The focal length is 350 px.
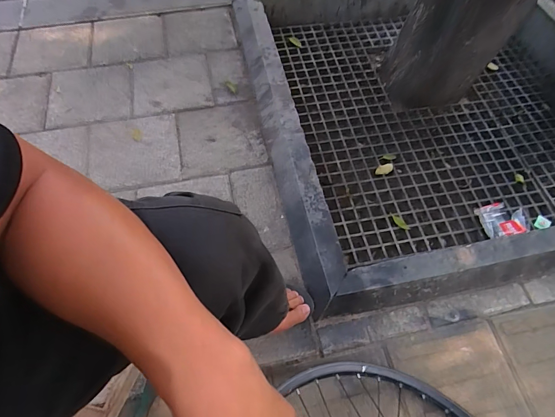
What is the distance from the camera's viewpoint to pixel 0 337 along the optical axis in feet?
1.109

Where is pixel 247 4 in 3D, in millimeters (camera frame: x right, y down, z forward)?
(-102, -690, 1185)

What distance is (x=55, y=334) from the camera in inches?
14.17

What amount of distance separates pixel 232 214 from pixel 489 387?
68.8 cm

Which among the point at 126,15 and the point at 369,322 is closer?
the point at 369,322

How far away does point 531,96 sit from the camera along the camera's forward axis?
46.12 inches

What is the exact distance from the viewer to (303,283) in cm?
81.0

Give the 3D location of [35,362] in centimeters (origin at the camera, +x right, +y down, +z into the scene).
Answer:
(-24.4, 15.5, 35.2)

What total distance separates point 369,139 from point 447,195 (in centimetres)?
27.3

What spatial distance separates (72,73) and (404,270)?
3.706ft

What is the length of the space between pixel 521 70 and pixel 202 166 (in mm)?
1151

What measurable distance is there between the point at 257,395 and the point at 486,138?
1.105 m

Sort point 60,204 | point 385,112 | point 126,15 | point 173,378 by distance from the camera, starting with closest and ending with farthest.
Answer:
point 173,378, point 60,204, point 385,112, point 126,15

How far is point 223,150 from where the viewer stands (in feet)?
3.233

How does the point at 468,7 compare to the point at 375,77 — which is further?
the point at 375,77

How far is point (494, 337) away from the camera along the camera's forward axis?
751mm

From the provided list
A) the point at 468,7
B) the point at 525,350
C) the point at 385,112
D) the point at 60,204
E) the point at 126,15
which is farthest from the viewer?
the point at 126,15

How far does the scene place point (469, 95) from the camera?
1.145 metres

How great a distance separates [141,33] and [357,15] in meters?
0.772

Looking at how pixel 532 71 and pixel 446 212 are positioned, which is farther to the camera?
pixel 532 71

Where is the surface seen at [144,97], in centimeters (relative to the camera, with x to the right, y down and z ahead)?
(-39.5, -33.0, 104.2)

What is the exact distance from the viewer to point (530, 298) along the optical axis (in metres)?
0.786

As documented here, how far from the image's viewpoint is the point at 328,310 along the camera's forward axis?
75.9cm
